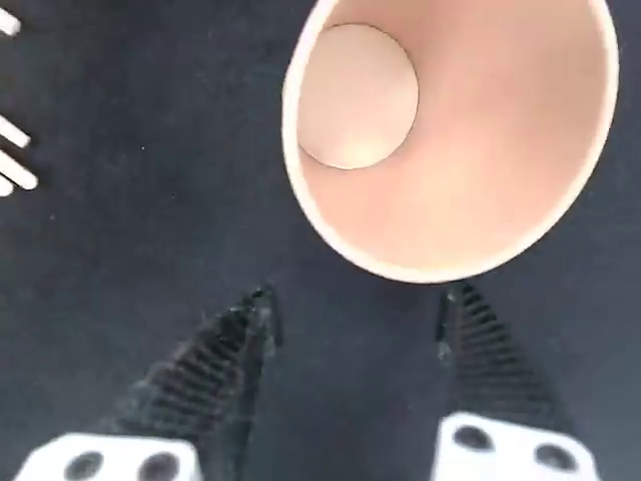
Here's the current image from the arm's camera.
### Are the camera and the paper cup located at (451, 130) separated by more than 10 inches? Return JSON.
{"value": false}

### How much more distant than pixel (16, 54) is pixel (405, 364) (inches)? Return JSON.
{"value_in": 2.8}

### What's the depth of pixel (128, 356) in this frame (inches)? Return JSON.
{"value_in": 7.6}

